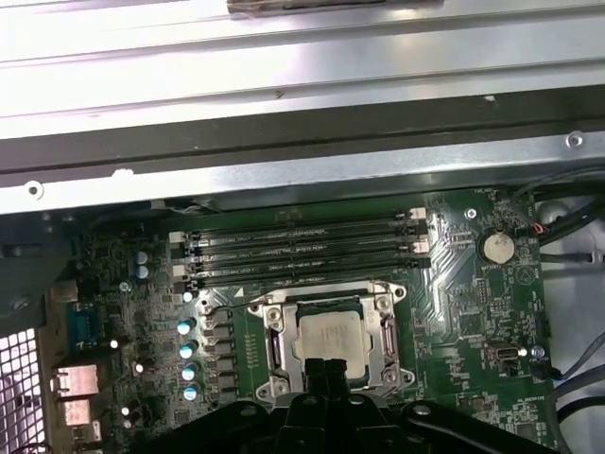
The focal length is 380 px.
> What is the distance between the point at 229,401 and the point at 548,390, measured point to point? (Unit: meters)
about 0.207 m
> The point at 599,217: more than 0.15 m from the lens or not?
yes
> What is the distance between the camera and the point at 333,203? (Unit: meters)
about 0.242 m
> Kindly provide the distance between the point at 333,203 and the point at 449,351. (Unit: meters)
about 0.122 m
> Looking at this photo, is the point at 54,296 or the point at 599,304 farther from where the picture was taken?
the point at 599,304
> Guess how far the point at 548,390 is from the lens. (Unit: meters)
about 0.243 m
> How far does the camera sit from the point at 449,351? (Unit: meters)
about 0.243 m
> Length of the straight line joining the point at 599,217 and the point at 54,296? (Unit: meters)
about 0.351 m
